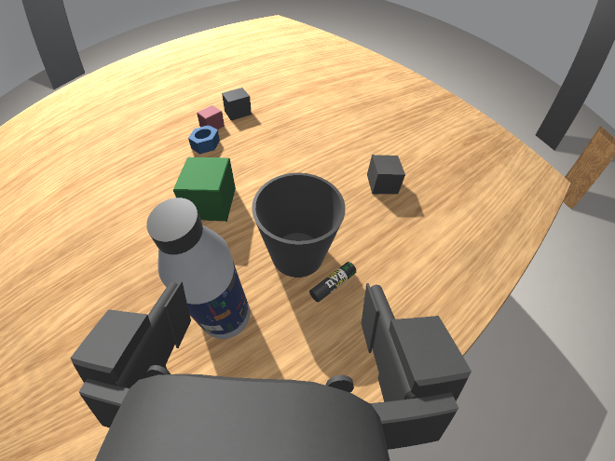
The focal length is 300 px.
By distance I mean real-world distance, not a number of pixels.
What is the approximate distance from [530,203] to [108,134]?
2.352 feet

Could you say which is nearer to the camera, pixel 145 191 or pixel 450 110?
pixel 145 191

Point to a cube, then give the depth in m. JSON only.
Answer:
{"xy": [207, 186], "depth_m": 0.292}

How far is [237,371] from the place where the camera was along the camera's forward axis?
0.238 metres

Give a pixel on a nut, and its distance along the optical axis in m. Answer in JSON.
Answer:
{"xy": [206, 142], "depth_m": 0.389}

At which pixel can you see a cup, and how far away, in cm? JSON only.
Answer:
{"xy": [298, 220], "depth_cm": 30.8}

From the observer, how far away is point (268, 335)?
10.20 inches

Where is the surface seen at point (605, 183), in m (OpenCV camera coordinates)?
(2.308, -0.367, 1.482)

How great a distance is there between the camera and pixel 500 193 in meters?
0.383

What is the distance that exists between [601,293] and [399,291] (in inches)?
60.59

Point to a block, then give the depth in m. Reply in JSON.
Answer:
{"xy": [211, 117], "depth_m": 0.410}

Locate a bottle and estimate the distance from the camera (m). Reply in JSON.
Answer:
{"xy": [198, 267], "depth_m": 0.166}

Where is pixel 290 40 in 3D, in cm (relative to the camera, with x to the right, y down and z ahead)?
(-4.7, -51.0, 69.2)

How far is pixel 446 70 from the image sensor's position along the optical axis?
2175mm

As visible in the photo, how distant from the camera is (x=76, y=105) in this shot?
0.512m

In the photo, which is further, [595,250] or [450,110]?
[595,250]

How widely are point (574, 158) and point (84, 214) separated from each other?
106.74 inches

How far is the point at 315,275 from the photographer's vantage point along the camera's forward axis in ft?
0.976

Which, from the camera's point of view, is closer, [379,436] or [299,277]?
[379,436]

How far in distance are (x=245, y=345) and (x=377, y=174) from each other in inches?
9.18

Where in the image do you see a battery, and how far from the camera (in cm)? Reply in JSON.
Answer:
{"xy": [333, 281], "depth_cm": 27.8}

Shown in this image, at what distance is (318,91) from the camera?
514 mm

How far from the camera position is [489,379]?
0.782m
